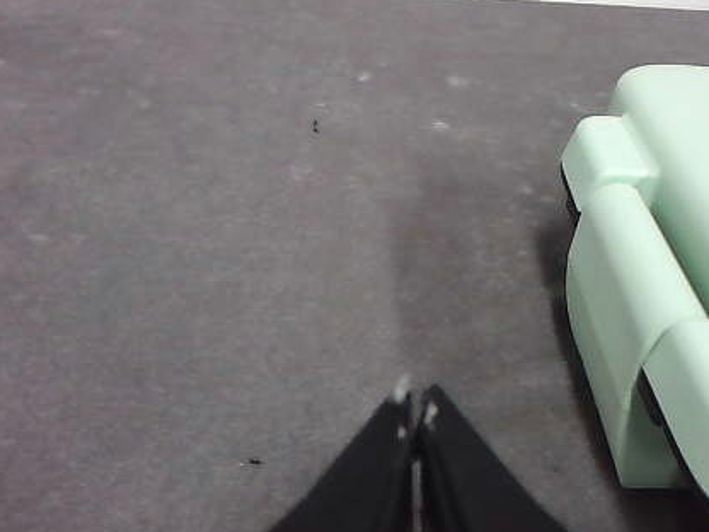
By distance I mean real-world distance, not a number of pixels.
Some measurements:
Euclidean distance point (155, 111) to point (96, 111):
32 mm.
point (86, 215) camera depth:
368 mm.
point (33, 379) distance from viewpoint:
285 mm.
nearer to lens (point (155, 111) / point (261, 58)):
Point (155, 111).
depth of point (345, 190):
396 mm.
